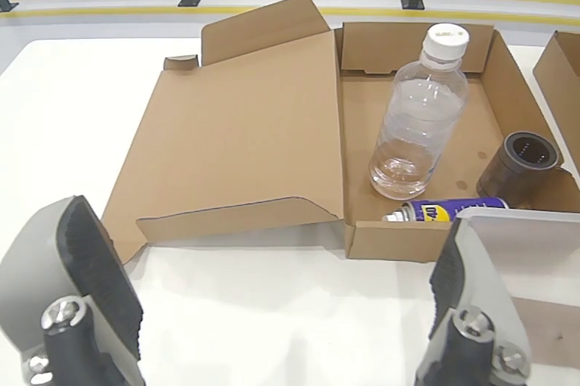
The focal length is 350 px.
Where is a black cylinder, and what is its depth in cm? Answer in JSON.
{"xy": [526, 157], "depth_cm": 35.0}
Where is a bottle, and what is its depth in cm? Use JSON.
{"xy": [431, 90], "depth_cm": 27.9}
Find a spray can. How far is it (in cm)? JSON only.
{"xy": [418, 209], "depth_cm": 33.4}
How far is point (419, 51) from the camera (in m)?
0.48
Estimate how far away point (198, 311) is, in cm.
33.7
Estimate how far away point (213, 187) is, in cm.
38.1
